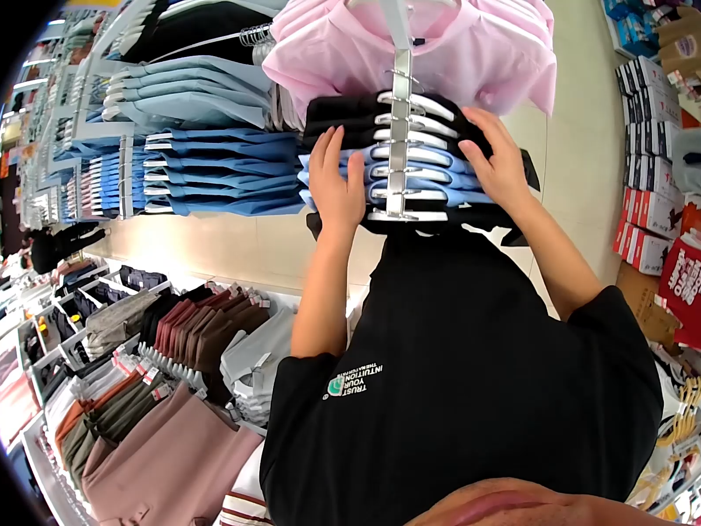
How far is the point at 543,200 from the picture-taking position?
1.16 meters

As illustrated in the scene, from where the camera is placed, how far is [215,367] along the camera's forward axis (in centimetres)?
114.5

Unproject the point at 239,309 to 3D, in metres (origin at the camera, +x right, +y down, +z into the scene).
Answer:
(-0.661, 0.264, 1.485)

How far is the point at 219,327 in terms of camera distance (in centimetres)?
125.1

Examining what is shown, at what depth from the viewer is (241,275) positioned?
1906mm

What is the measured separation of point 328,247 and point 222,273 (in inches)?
73.14

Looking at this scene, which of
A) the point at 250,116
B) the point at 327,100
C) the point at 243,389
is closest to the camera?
the point at 327,100

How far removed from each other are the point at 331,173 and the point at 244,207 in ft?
1.11

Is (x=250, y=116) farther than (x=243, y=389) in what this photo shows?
No

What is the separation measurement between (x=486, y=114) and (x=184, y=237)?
2457mm

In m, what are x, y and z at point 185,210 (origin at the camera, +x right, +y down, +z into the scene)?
(-0.411, -0.130, 0.564)

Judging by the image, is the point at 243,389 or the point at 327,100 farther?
the point at 243,389

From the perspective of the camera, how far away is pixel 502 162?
303mm

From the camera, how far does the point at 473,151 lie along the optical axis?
0.32m

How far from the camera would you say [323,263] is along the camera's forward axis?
408mm

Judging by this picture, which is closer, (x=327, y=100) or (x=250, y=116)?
(x=327, y=100)

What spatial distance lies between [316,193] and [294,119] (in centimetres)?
38.1

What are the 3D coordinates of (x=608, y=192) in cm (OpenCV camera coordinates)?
(148.9, -44.8, 98.5)

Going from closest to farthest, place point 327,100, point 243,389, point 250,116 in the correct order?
point 327,100
point 250,116
point 243,389

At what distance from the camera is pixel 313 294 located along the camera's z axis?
0.42m

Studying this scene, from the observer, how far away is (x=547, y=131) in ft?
3.53

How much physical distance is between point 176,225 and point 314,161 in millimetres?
2326

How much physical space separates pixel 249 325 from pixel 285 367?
3.664 ft
